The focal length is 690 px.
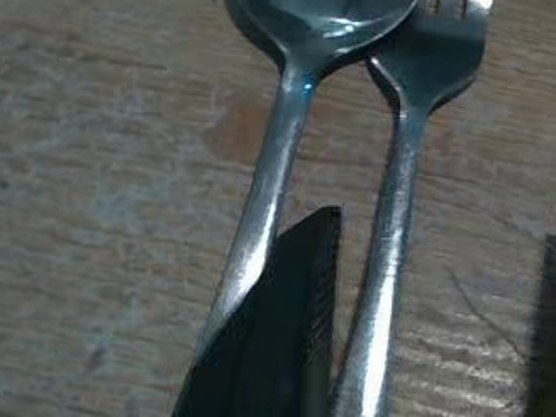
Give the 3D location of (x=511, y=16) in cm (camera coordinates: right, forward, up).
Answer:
(4.7, 13.1, 3.9)

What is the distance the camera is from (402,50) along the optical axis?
0.126 metres

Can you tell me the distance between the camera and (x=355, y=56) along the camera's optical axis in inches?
4.94

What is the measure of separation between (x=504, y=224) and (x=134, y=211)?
0.196 ft

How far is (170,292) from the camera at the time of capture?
4.22 inches

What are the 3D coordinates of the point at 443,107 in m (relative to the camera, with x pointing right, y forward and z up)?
(0.030, 0.121, 0.018)

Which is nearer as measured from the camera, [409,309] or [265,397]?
[265,397]

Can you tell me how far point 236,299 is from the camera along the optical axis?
0.106m

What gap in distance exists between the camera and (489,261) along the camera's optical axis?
0.349 feet

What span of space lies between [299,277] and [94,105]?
0.055 meters

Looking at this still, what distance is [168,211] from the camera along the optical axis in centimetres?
11.4

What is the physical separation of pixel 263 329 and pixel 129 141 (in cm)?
5.2

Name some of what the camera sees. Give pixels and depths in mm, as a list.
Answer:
- spoon handle (266,202): 113 mm
- fork handle (383,251): 108 mm

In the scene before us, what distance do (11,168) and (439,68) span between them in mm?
76

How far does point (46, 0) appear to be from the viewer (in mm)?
137

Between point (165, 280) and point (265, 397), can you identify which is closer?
point (265, 397)

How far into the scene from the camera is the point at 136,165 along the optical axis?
0.118 metres

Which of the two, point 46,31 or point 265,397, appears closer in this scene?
point 265,397
